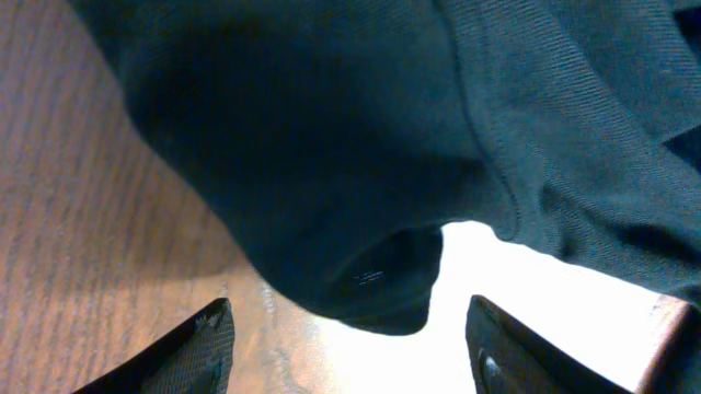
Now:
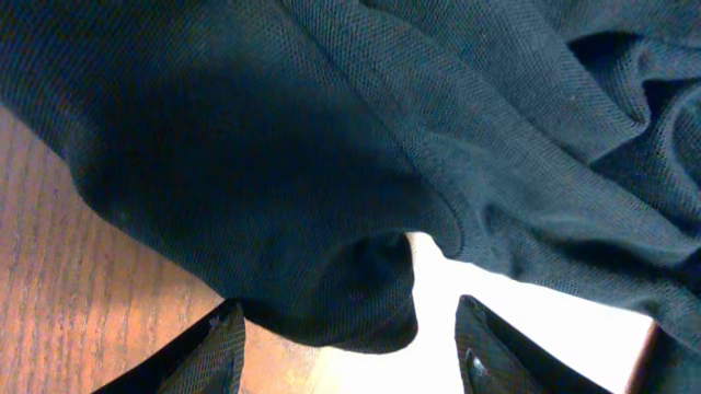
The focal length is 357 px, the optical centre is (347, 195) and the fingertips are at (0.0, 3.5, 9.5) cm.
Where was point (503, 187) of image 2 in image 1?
[565, 168]
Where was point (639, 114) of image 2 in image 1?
out of view
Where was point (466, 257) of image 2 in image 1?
[520, 240]
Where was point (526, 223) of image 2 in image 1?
[583, 206]
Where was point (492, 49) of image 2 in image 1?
[591, 16]
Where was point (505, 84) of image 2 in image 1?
[599, 52]
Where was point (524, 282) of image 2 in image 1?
[572, 265]
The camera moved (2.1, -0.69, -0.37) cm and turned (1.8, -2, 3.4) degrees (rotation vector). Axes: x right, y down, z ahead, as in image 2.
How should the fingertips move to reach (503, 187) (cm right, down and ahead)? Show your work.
Same point in image 1: (565, 168)
Lens distortion: small
With the camera's turn undone = (565, 168) rotated by (-1.8, 2, -3.4) degrees = (580, 165)
Shift in x = 580 - 503 = 77 px
Pixels from centre = 580 - 347 = 233 px
Depth = (focal length * move right - pixels from centre * move ahead) / shift = (357 * 2.1 - 233 * (-0.37)) / 77 = (749.7 - (-86.21)) / 77 = 835.91 / 77 = 10.9 cm
Right of the camera = (x - centre x) * depth / focal length = (503 - 347) * 10.9 / 357 = 4.8 cm
Down from the camera = (y - centre y) * depth / focal length = (187 - 195) * 10.9 / 357 = -0.2 cm
From the fingertips = (right, down, depth) - fingertips = (4.8, -0.2, 10.9) - (0.0, 3.5, 9.5) = (4.8, -3.7, 1.4) cm
Would closing now pinch that exact spot? no
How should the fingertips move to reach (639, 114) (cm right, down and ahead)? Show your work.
Same point in image 1: out of view, so can't triangulate
Depth ~ 8.9 cm
Right of the camera ~ 7.4 cm
Down from the camera ~ -2.1 cm
From the fingertips = (right, down, depth) - fingertips = (7.4, -2.1, 8.9) - (0.0, 3.5, 9.5) = (7.4, -5.6, -0.6) cm
Would closing now pinch that exact spot? no
